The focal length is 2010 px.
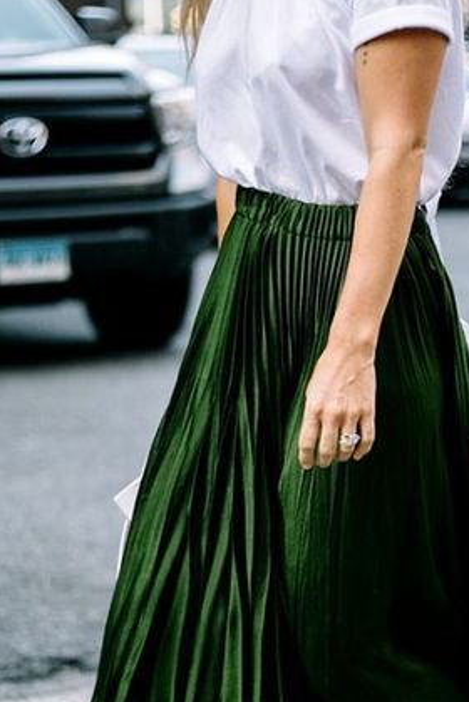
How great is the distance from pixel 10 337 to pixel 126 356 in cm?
99

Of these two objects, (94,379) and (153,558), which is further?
(94,379)

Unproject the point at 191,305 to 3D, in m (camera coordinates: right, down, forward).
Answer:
(-0.25, -0.26, 11.69)

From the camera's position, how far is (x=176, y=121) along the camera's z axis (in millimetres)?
9663

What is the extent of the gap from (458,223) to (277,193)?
16198 millimetres

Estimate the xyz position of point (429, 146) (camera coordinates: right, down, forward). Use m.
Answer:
(0.25, -0.27, 2.62)

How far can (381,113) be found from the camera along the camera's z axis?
2.45 metres

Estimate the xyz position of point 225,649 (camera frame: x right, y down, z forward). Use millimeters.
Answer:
(-12, 382, 2573)

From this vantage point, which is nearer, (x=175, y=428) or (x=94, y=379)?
(x=175, y=428)

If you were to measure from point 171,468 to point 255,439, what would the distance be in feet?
0.46

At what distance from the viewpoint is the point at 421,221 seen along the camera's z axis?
2.68 m

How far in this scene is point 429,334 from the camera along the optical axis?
2629 mm

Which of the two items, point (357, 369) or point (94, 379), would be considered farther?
point (94, 379)

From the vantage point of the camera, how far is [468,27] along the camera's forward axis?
114 inches

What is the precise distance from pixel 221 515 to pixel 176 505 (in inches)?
3.0

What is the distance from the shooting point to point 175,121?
31.7ft

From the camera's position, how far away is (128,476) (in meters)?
6.77

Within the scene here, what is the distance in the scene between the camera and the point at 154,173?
9.47 metres

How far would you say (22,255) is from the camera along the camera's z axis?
9086 millimetres

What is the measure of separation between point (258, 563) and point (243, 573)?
0.03 metres

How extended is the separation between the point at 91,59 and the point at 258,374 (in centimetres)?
712
